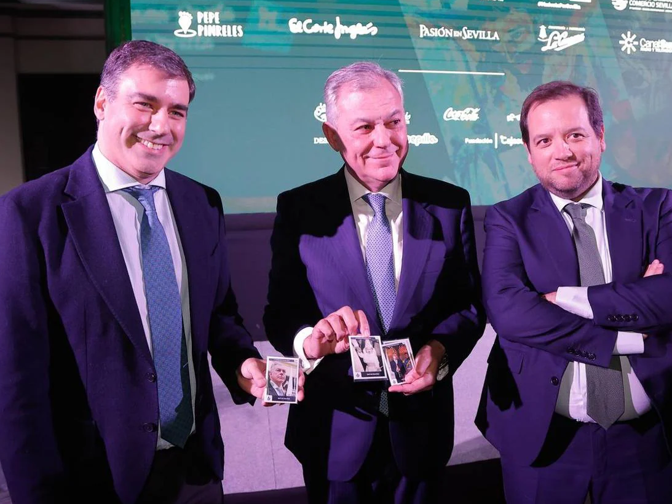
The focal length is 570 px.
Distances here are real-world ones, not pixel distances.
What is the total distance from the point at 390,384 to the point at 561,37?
547cm

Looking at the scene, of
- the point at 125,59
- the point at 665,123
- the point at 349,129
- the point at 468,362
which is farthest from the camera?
the point at 665,123

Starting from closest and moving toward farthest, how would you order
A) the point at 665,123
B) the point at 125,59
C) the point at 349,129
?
the point at 125,59
the point at 349,129
the point at 665,123

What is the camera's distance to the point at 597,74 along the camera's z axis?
605cm

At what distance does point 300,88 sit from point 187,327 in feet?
13.4

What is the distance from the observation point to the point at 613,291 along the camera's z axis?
1.63m

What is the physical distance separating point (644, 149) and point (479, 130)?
2137 mm

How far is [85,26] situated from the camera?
9.49m

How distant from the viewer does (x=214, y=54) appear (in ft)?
16.5

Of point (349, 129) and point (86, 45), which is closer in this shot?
point (349, 129)

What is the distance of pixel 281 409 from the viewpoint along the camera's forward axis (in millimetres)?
3958

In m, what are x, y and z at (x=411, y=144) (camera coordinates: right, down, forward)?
(0.74, -1.06, 5.59)

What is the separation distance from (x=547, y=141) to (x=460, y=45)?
14.0 feet

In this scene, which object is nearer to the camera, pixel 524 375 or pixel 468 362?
pixel 524 375

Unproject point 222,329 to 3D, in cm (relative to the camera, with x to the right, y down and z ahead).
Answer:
(-34, 23, 171)

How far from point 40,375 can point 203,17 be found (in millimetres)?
4344

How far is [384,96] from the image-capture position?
162cm

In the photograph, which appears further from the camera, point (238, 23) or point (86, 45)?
point (86, 45)

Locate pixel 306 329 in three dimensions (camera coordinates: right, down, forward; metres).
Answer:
(-0.09, 0.23, 1.71)

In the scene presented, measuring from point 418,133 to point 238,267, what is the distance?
2.18m

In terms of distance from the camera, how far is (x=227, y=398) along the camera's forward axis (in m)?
4.21

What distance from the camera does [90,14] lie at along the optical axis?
942 centimetres

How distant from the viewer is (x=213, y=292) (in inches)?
63.3
